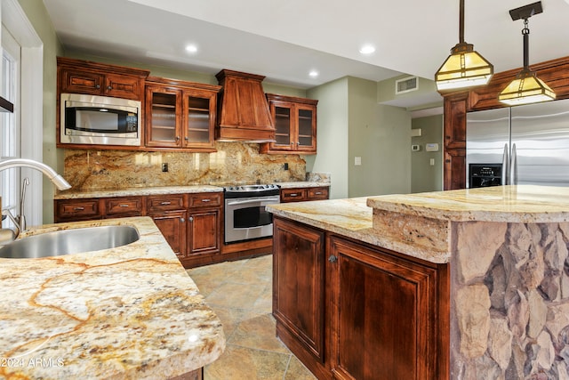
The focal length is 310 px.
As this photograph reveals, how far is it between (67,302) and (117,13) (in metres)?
2.86

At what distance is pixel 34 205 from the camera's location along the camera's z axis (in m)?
2.37

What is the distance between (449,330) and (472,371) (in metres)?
0.22

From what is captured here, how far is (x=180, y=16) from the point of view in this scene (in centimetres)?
278

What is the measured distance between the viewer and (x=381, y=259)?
1338mm

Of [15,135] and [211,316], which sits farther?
[15,135]

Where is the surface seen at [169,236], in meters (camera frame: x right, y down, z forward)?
(-1.33, 0.53, 3.56)

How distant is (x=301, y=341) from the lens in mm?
1877

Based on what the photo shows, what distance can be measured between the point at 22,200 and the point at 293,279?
1.45 meters

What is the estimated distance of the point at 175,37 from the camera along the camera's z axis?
10.6ft

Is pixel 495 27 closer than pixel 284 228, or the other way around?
pixel 284 228

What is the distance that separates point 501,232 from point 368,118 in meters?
3.71

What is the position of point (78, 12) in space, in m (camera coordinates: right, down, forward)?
(-1.80, -1.56, 2.70)

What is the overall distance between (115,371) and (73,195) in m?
3.17

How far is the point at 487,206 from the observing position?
3.76ft

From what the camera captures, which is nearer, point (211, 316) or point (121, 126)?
point (211, 316)

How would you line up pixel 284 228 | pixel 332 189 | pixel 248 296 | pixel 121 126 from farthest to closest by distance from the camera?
1. pixel 332 189
2. pixel 121 126
3. pixel 248 296
4. pixel 284 228

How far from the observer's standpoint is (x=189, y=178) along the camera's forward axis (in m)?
4.33

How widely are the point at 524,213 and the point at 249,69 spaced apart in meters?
3.86

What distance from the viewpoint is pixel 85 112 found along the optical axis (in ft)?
10.8

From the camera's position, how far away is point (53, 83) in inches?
115

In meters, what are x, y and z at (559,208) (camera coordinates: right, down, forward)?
(0.98, 0.07, 1.10)

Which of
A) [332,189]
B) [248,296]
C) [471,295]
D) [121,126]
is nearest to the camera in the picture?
[471,295]
